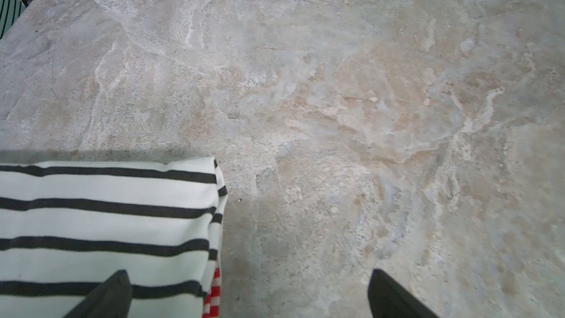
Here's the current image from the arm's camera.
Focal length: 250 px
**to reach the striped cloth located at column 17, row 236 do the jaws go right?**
No.

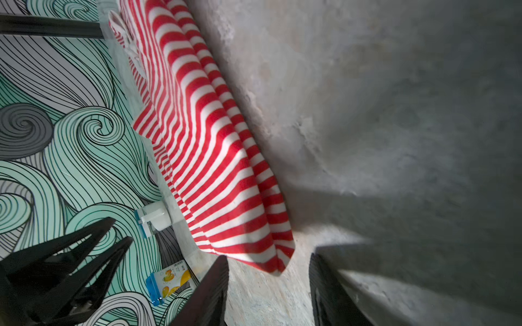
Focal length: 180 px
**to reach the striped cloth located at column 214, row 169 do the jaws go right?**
No.

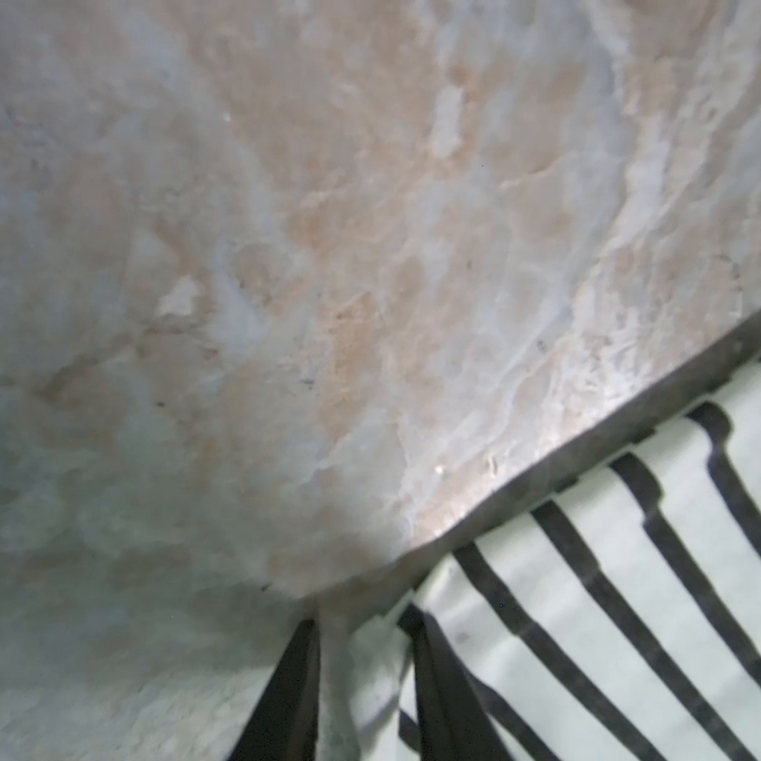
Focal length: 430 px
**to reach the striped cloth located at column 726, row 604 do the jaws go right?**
Yes.

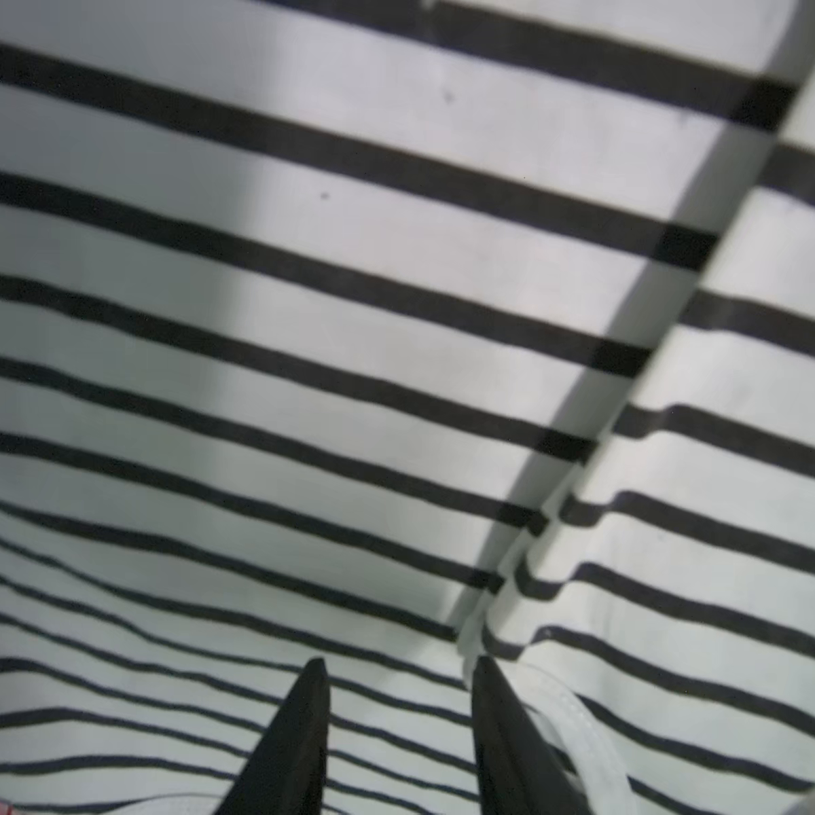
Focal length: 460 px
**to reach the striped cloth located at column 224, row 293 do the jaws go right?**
No.

